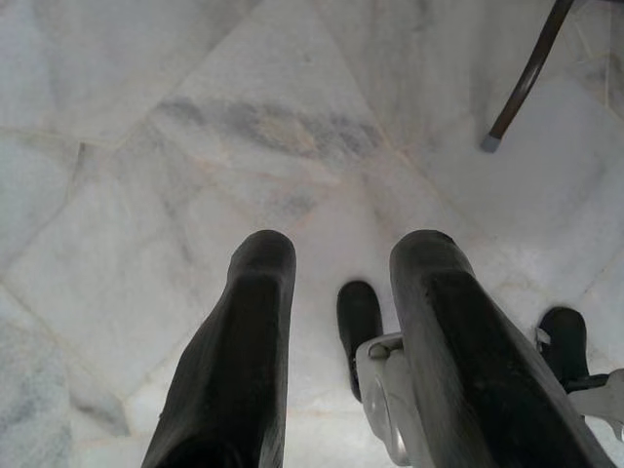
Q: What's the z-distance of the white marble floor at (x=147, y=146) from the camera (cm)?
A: 64.5 cm
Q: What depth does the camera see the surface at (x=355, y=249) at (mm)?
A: 626 mm
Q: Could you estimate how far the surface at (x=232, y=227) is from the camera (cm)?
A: 63.5 cm
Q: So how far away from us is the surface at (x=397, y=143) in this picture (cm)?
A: 62.6 cm
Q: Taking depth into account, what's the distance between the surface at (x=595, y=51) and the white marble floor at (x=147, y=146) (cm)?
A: 73.4 cm
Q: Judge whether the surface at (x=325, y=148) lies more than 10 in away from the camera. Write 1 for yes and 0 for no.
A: 1
